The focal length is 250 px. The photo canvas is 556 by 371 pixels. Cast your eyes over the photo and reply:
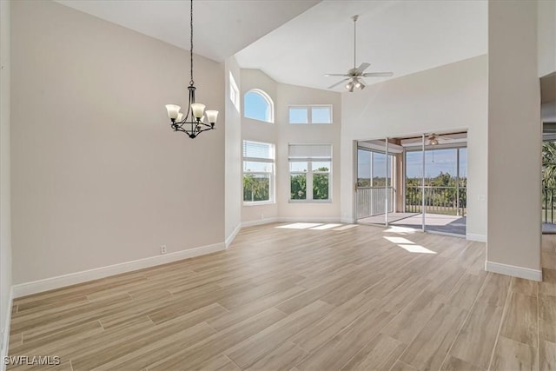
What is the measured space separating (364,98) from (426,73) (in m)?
1.60

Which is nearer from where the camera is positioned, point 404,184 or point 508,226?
point 508,226

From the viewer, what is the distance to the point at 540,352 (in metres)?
1.94

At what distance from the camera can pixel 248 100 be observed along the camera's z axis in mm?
7113

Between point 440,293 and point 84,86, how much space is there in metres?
5.05

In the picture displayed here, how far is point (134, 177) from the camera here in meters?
3.66

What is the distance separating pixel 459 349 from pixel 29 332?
11.8 feet

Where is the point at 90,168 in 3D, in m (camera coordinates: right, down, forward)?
(-2.44, -0.22, 3.31)

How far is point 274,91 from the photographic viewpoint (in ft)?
25.2

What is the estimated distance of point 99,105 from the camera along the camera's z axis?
3.36 meters

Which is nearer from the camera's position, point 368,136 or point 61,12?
point 61,12

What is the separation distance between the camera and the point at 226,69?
4.95 m

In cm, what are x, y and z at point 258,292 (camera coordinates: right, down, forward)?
(-23, 126, 300)

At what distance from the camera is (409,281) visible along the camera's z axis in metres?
3.30

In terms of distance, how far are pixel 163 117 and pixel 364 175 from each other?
5.84 m

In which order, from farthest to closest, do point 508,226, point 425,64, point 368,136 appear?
1. point 368,136
2. point 425,64
3. point 508,226

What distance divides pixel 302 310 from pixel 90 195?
3.02 meters

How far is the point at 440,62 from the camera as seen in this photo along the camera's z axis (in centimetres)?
572

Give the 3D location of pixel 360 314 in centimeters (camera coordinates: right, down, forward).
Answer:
(80, 126, 247)

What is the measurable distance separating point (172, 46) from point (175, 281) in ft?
11.5

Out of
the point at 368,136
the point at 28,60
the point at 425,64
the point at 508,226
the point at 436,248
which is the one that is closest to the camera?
the point at 28,60

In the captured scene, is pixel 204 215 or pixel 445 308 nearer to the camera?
pixel 445 308

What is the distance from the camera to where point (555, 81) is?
324 cm
